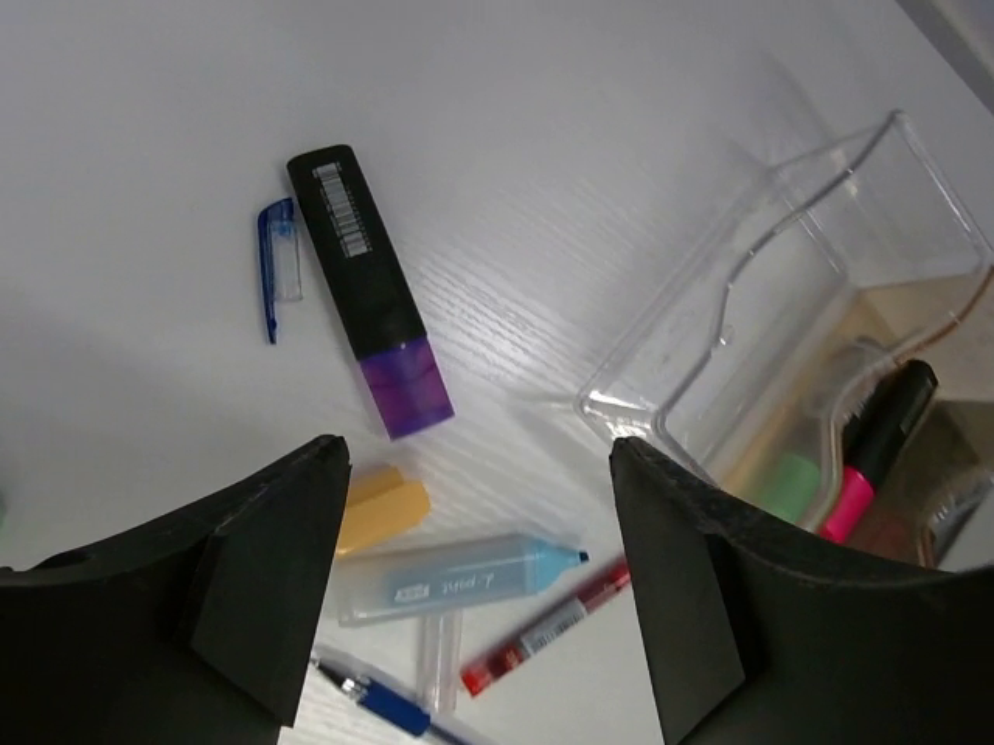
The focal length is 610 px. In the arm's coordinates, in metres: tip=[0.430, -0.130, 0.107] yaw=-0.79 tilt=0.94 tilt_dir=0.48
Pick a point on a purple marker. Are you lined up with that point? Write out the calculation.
Purple marker: at (368, 287)
Going straight down, the gripper lands at: (408, 425)
Offset right in the picture: about -0.014 m
Offset up in the picture: about 0.048 m
Picture right, in the arm's axes = (cos(yaw), sin(yaw)) = (cos(-0.79), sin(-0.79)) = (0.704, -0.710)
Picture up, in the arm's axes = (-sin(yaw), cos(yaw)) = (0.710, 0.704)
Move = offset right * picture right + offset up * picture up = -0.014 * (0.704, -0.710) + 0.048 * (0.710, 0.704) = (0.024, 0.044) m
Goal = tip + move = (0.430, -0.130) + (0.024, 0.044) = (0.454, -0.086) m
Distance to move = sqrt(0.024^2 + 0.044^2) = 0.050 m
Lined up (within 0.02 m)? 0.050 >= 0.02, so no
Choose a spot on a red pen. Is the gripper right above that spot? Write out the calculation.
Red pen: at (547, 627)
Going straight down, the gripper lands at: (408, 425)
Offset right in the picture: about 0.060 m
Offset up in the picture: about -0.087 m
Picture right, in the arm's axes = (cos(yaw), sin(yaw)) = (cos(-0.79), sin(-0.79)) = (0.704, -0.710)
Picture up, in the arm's axes = (-sin(yaw), cos(yaw)) = (0.710, 0.704)
Move = offset right * picture right + offset up * picture up = 0.060 * (0.704, -0.710) + (-0.087) * (0.710, 0.704) = (-0.020, -0.104) m
Goal = tip + move = (0.430, -0.130) + (-0.020, -0.104) = (0.410, -0.234) m
Distance to move = sqrt((-0.020)^2 + (-0.104)^2) = 0.106 m
Lined up (within 0.02 m)? 0.106 >= 0.02, so no
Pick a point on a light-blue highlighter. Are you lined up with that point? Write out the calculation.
Light-blue highlighter: at (460, 578)
Going straight down, the gripper lands at: (408, 425)
Offset right in the picture: about 0.020 m
Offset up in the picture: about -0.059 m
Picture right, in the arm's axes = (cos(yaw), sin(yaw)) = (cos(-0.79), sin(-0.79)) = (0.704, -0.710)
Picture up, in the arm's axes = (-sin(yaw), cos(yaw)) = (0.710, 0.704)
Move = offset right * picture right + offset up * picture up = 0.020 * (0.704, -0.710) + (-0.059) * (0.710, 0.704) = (-0.028, -0.056) m
Goal = tip + move = (0.430, -0.130) + (-0.028, -0.056) = (0.402, -0.186) m
Distance to move = sqrt((-0.028)^2 + (-0.056)^2) = 0.063 m
Lined up (within 0.02 m)? 0.063 >= 0.02, so no
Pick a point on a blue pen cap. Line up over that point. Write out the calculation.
Blue pen cap: at (275, 266)
Going straight down, the gripper lands at: (408, 425)
Offset right in the picture: about -0.044 m
Offset up in the picture: about 0.056 m
Picture right, in the arm's axes = (cos(yaw), sin(yaw)) = (cos(-0.79), sin(-0.79)) = (0.704, -0.710)
Picture up, in the arm's axes = (-sin(yaw), cos(yaw)) = (0.710, 0.704)
Move = offset right * picture right + offset up * picture up = -0.044 * (0.704, -0.710) + 0.056 * (0.710, 0.704) = (0.009, 0.071) m
Goal = tip + move = (0.430, -0.130) + (0.009, 0.071) = (0.439, -0.059) m
Distance to move = sqrt(0.009^2 + 0.071^2) = 0.072 m
Lined up before moving (within 0.02 m)? 0.072 >= 0.02, so no
